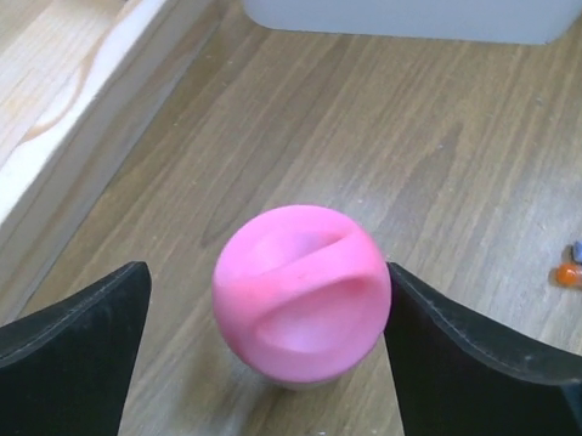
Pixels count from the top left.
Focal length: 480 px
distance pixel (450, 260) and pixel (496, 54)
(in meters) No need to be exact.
0.13 meters.
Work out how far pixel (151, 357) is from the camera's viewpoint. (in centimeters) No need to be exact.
22 centimeters.
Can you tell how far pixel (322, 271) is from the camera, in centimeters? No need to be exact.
10 centimeters.
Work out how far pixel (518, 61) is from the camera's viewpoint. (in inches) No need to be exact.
11 inches.
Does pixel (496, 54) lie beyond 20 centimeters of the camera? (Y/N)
Y.
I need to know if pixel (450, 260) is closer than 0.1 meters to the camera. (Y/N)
N.
